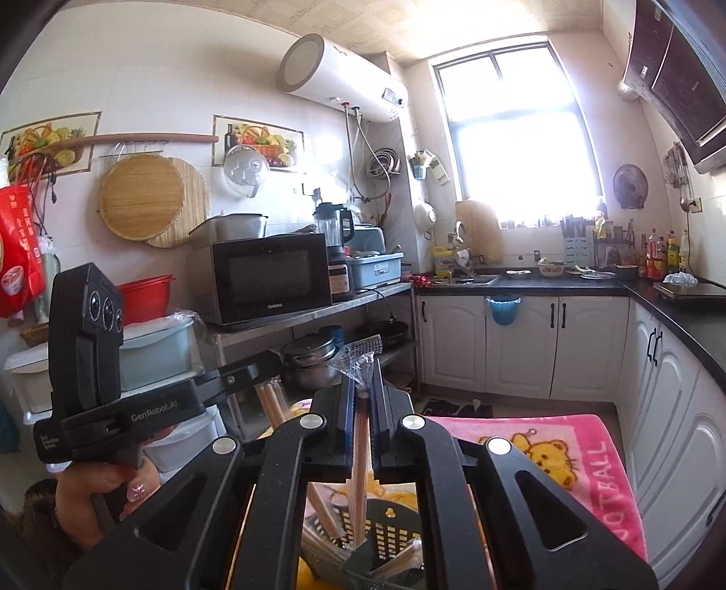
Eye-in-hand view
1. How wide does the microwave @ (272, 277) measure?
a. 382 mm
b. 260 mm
b
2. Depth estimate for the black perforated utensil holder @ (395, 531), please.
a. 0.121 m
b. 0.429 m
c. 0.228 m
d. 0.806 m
c
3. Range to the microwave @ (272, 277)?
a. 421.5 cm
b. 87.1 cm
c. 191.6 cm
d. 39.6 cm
b
